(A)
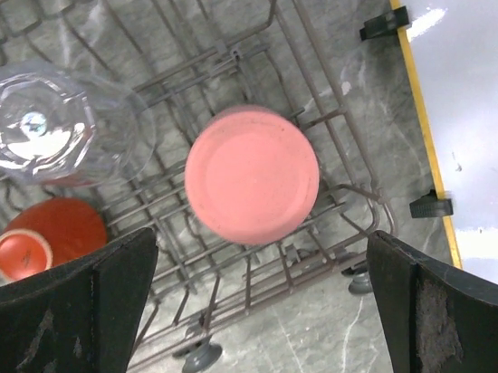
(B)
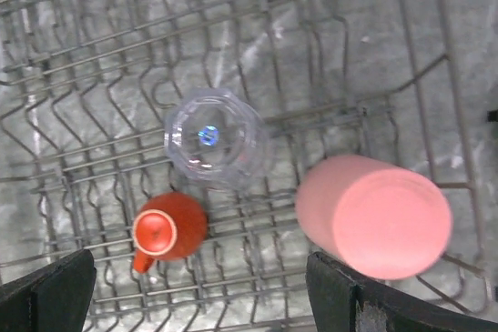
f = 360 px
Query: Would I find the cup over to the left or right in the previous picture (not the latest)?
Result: left
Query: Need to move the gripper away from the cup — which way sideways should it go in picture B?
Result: right
